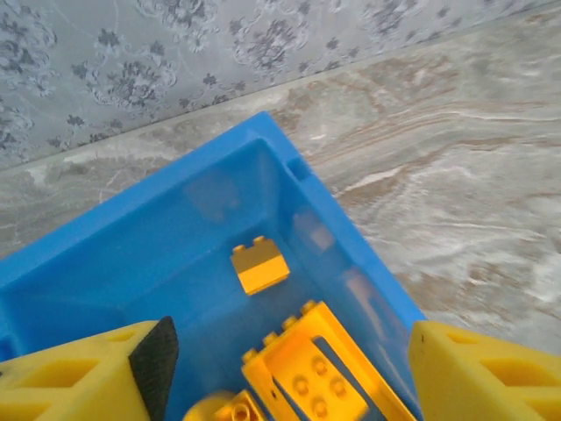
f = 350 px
At what distance from the camera does the orange legos at (319, 377) appear? Tell me briefly.

About 8.3 in.

Which is farther out, the blue bin at (131, 228) or the spot at pixel (366, 338)? Tell me briefly.

The spot at pixel (366, 338), by depth.

depth of the small orange brick at (259, 266)
Tell me briefly.

Around 8.9 in.

Where along the depth axis is the spot at pixel (506, 259), counting from the camera? Tell me briefly.

Around 10.3 in.

Give me the depth of the spot at pixel (471, 210). Answer in a sentence.

It's roughly 10.8 in from the lens.

If you measured from the camera, would the spot at pixel (294, 53) or the spot at pixel (288, 250) be closer? Answer in a sentence.

That's the spot at pixel (288, 250).

From where this photo was taken, how far away is the spot at pixel (31, 360)? Tell me briefly.

2.7 in.

Give me the depth of the spot at pixel (354, 107). Tell me briefly.

Around 12.1 in.

